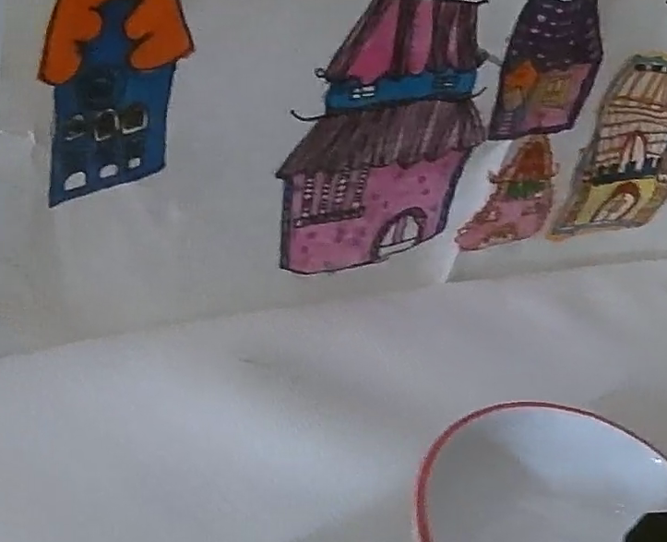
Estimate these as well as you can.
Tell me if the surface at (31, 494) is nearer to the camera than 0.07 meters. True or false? False.
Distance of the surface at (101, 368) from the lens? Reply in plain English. Around 0.21 meters.
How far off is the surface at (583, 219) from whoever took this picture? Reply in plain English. Maybe 0.32 meters.
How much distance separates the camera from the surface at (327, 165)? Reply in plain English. Maybe 0.24 meters.
